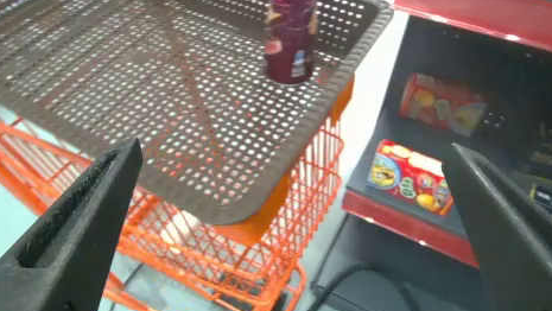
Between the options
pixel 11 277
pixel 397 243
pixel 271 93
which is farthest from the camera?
pixel 397 243

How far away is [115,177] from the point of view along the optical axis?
0.105 meters

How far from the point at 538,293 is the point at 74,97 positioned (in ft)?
1.570

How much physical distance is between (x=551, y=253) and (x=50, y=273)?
0.107m

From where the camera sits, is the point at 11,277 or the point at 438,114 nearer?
the point at 11,277

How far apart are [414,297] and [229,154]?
70.7 cm

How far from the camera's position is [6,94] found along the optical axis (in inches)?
14.49

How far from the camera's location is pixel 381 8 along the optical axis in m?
0.464

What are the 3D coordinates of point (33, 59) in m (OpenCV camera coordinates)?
(-0.309, -0.122, 0.493)

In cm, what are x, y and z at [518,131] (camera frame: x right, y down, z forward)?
(42.9, -4.3, 71.5)

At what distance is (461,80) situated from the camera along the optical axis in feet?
2.362

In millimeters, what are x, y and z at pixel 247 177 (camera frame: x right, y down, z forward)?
(-28, 22, 387)

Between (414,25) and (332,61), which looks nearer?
(332,61)

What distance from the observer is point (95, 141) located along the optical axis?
341 mm

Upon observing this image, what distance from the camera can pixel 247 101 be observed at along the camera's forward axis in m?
0.458

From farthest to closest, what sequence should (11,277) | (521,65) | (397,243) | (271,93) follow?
1. (397,243)
2. (521,65)
3. (271,93)
4. (11,277)

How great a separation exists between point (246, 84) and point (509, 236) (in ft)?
1.326

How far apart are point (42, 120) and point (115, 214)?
0.294m

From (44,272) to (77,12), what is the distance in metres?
0.592

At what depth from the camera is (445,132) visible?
77.8cm

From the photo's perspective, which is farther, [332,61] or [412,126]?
[412,126]

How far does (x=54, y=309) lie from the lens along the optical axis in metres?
0.073

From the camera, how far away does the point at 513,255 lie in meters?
0.094
